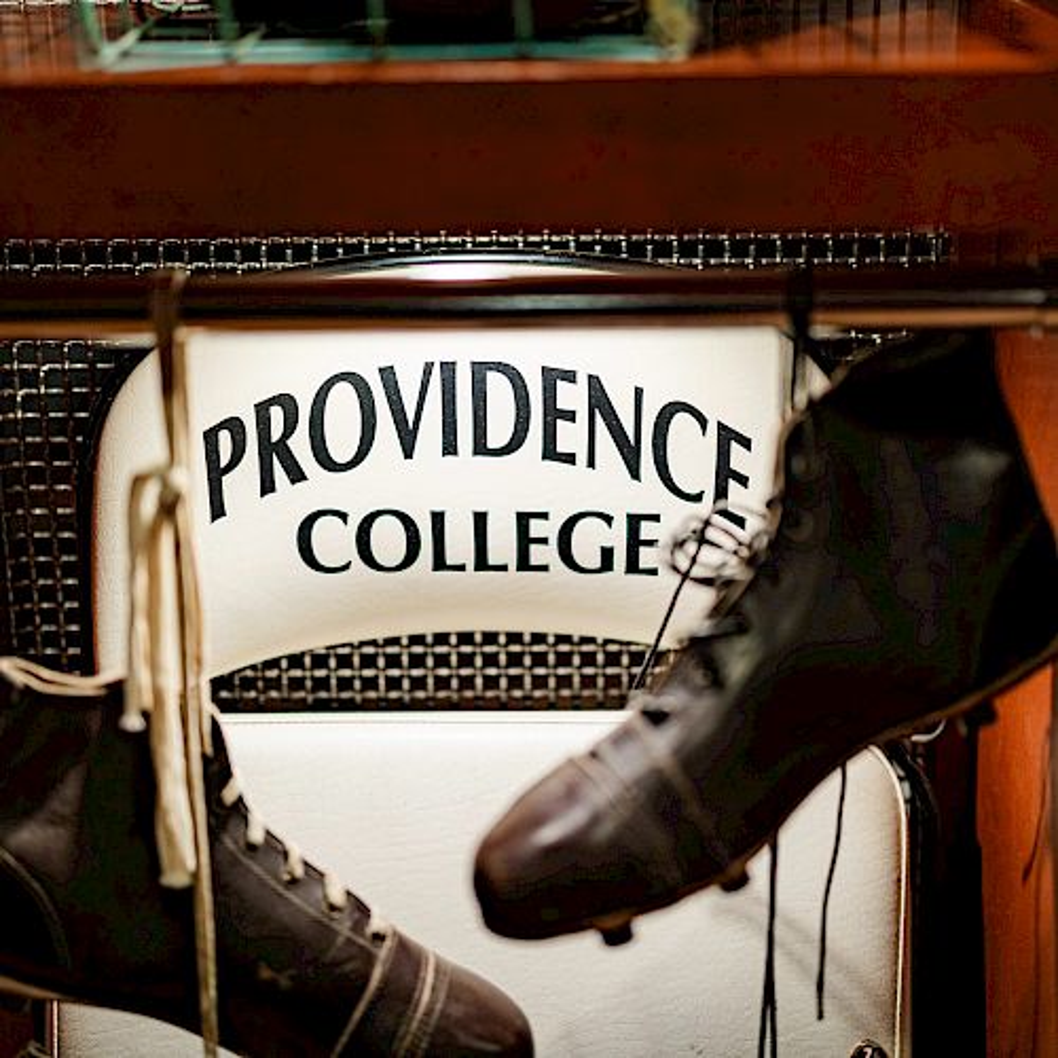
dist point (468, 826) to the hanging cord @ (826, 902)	0.3 m
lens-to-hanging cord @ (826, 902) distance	1.3 m
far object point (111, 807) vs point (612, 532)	Point (612, 532)
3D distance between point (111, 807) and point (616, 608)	0.4 m
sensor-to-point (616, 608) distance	1.5 m
